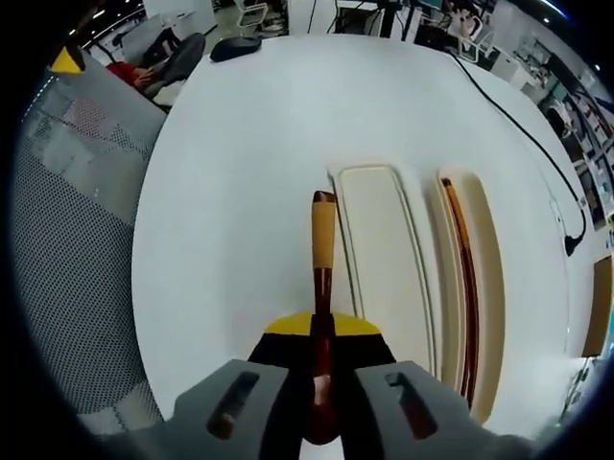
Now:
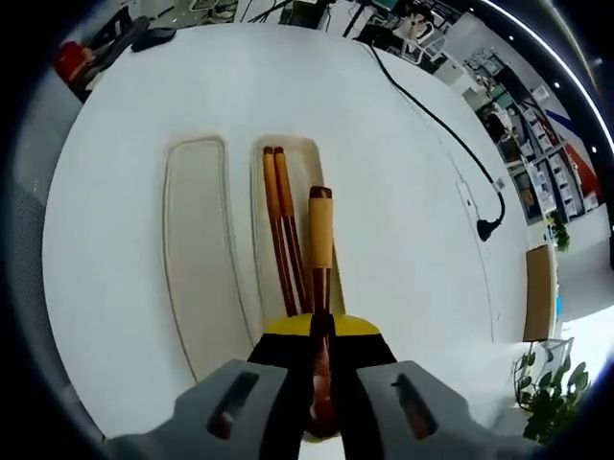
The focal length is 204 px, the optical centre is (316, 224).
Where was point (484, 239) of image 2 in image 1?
[569, 255]
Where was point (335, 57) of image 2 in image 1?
[436, 72]
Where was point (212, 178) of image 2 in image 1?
[394, 209]
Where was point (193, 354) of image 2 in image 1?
hidden
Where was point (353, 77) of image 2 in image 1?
[461, 95]
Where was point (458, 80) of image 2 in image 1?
[514, 75]
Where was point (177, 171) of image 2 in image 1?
[353, 198]
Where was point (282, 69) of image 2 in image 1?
[406, 88]
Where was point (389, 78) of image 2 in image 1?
[483, 93]
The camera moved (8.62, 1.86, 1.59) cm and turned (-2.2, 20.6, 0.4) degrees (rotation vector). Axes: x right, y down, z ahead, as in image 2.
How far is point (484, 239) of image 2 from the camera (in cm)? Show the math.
Match in image 1: (569, 255)
Lens distortion: too large to triangulate
Depth by eye ≈ 25.3 cm
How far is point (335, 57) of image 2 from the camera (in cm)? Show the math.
Match in image 1: (436, 72)
Lens distortion: too large to triangulate
Depth by eye ≈ 28.0 cm
